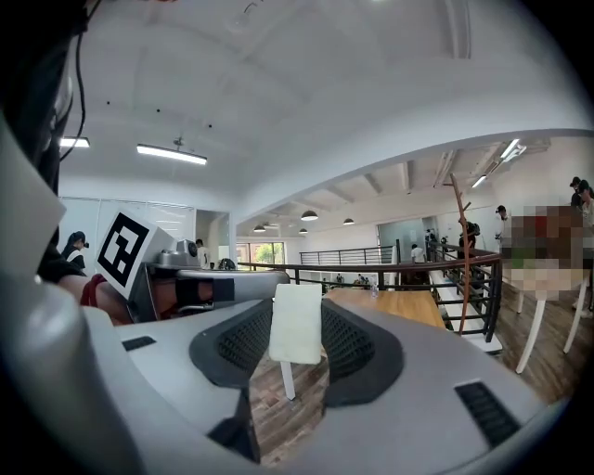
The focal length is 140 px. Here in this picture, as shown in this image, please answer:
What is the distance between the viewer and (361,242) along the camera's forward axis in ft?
22.15

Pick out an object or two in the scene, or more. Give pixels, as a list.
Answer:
- white ice-pop-shaped block (297, 322)

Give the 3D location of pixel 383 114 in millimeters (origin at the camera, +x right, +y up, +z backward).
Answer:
(1071, 1478, -1243)

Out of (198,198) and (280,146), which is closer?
(280,146)

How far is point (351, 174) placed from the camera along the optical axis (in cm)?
163.1

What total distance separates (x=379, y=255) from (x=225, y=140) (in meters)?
7.38

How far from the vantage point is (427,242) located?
5.20m

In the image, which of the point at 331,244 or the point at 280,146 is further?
the point at 331,244

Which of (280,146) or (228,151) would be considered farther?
(228,151)

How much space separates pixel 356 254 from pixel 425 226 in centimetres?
367.6

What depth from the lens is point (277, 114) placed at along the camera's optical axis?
2196 mm

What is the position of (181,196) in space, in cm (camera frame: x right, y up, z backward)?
(-269.1, 89.7, -268.2)

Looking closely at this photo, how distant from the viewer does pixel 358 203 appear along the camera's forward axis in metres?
6.75

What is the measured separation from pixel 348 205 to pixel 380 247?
266.5 centimetres

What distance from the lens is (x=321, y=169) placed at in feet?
6.08

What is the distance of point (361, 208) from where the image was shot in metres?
6.69

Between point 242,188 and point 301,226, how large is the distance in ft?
16.92

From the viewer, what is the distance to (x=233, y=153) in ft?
9.76
